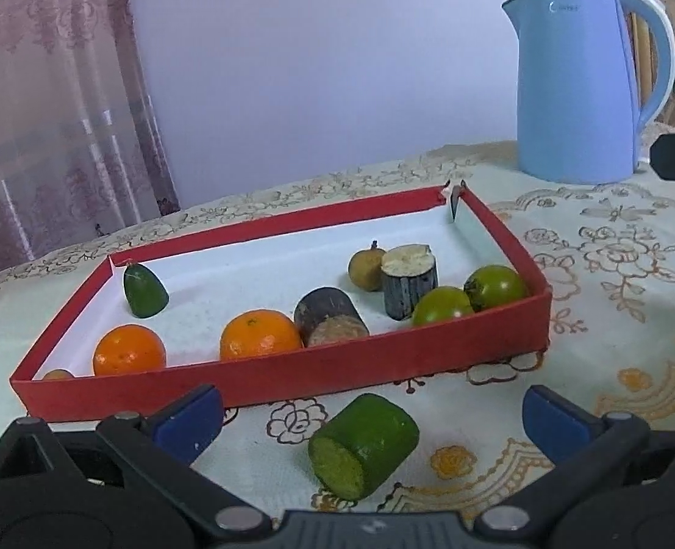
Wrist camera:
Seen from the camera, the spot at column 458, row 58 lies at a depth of 95.4 centimetres.
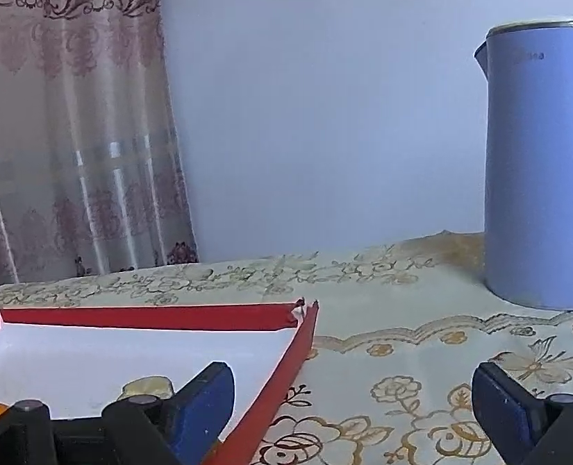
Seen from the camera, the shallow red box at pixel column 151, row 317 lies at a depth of 40.0 centimetres.
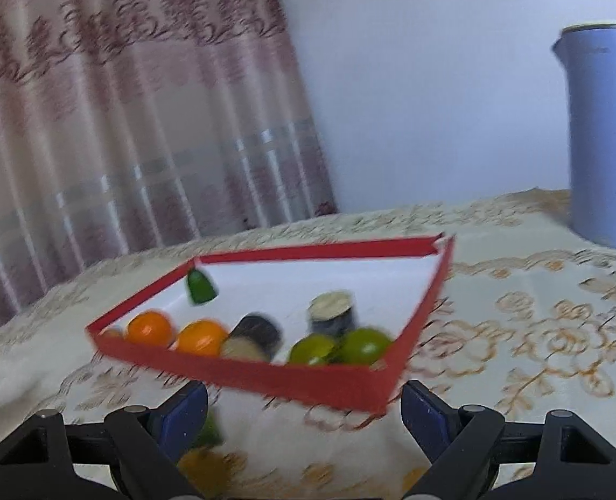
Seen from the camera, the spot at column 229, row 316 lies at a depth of 38.9 centimetres.
